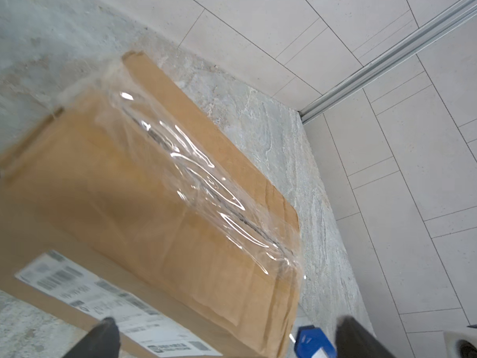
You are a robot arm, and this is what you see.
The TCP, moving up or down in the tool frame to center on the box at (132, 223), needs to go 0.5cm up.
To be level with the box at (132, 223), the gripper must still advance 5.4cm.
Along the gripper's pointing direction, the white label at (58, 277) lies ahead of the fingertips by 5.5cm.
To bring the tool in line with the box at (132, 223), nudge it left.
The white label at (58, 277) is positioned to the gripper's left.
